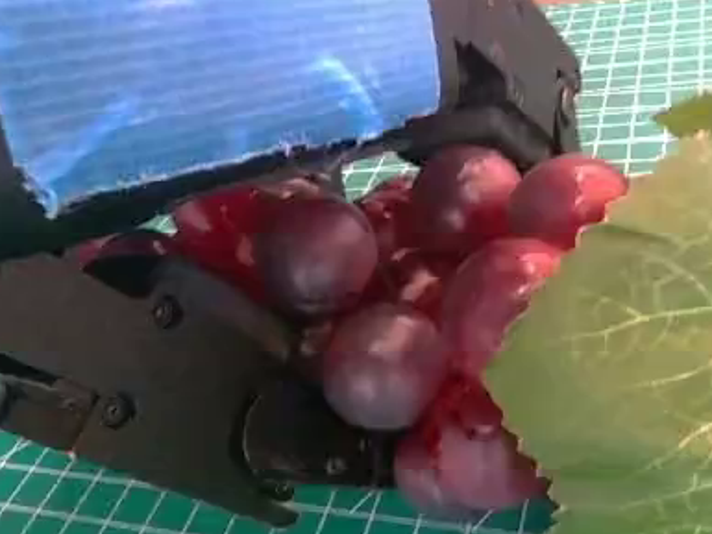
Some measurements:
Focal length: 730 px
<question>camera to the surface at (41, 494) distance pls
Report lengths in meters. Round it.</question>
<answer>0.17 m</answer>
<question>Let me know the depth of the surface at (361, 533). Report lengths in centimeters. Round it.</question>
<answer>13 cm</answer>
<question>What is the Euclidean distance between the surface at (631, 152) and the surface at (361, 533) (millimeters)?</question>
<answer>134 mm</answer>
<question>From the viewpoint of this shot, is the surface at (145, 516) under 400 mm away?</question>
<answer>yes</answer>
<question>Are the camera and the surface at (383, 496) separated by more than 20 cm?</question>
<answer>no</answer>
